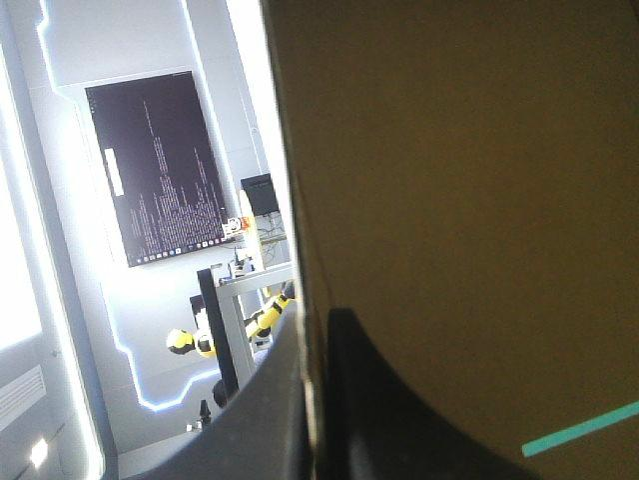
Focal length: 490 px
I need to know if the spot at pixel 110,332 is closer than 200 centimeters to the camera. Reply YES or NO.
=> NO
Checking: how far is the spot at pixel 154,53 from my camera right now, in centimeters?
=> 329.9 centimeters
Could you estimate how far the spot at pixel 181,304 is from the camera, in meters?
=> 3.333 meters
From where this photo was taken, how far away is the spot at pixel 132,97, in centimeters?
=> 326.1 centimeters
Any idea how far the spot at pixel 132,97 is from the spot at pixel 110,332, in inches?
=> 61.0 inches
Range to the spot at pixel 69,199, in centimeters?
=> 321.5 centimeters
